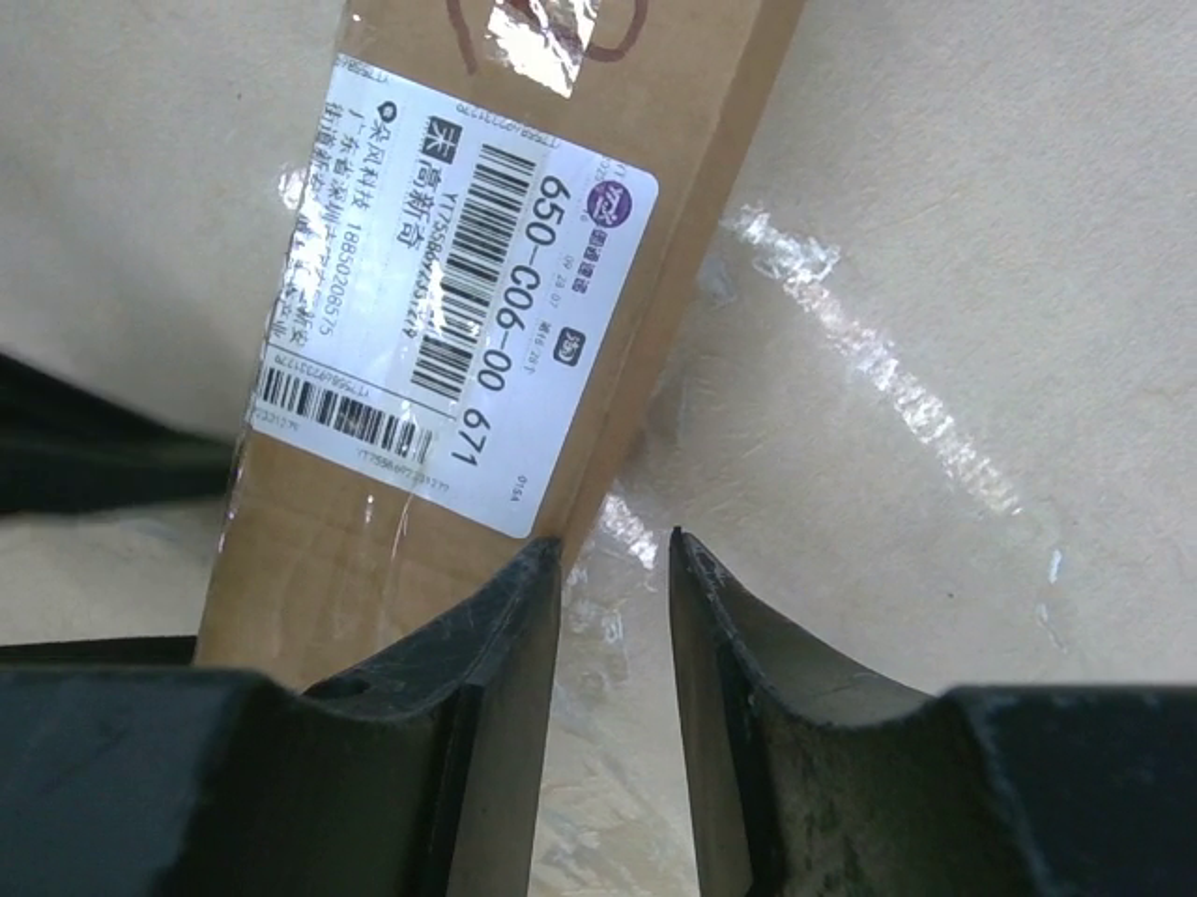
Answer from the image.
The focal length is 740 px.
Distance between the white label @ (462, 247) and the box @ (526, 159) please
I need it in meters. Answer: 0.02
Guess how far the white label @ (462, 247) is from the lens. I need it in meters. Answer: 0.14
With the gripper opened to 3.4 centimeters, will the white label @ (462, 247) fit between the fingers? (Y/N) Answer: N
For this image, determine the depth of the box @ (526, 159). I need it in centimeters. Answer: 13
